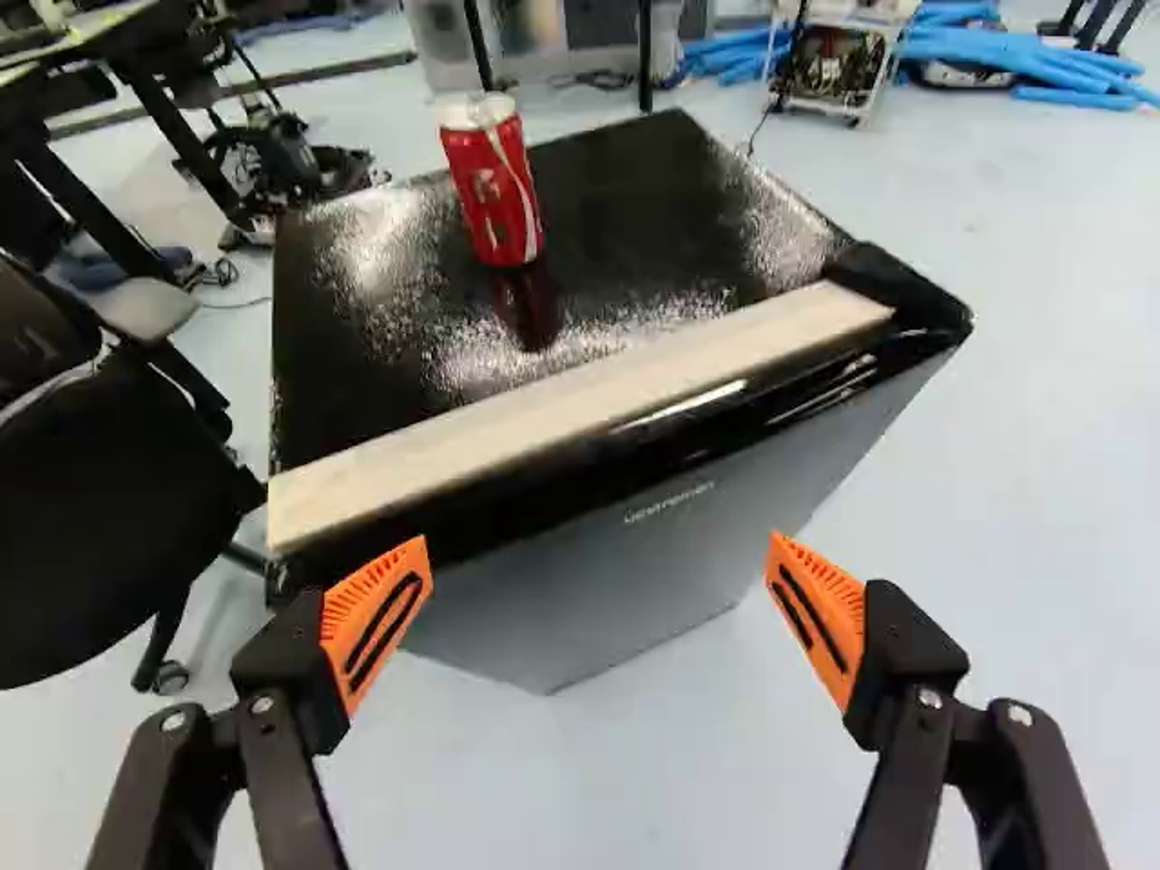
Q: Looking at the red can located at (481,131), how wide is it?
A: 5.4 cm
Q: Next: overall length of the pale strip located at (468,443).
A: 41.3 cm
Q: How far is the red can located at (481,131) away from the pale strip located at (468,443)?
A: 20.8 cm
